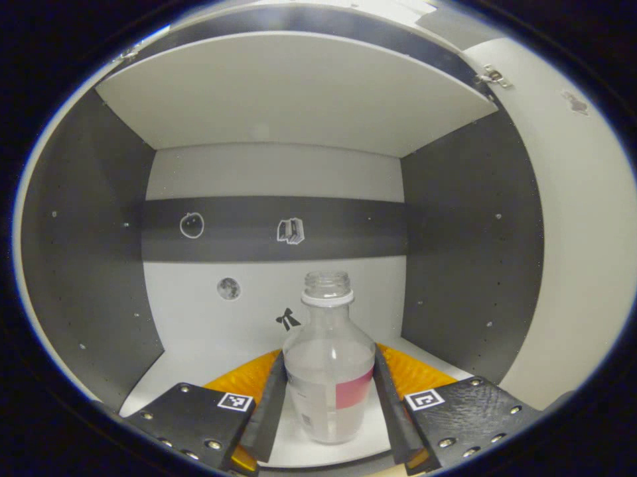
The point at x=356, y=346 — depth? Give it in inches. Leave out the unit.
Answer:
4.8
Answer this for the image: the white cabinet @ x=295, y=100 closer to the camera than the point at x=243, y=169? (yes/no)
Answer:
Yes.
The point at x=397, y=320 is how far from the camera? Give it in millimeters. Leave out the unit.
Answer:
410
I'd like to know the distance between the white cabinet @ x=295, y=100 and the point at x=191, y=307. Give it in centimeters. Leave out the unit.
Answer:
40.2
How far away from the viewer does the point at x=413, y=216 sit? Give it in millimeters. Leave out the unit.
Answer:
389
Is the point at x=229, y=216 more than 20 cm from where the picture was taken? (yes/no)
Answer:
Yes.
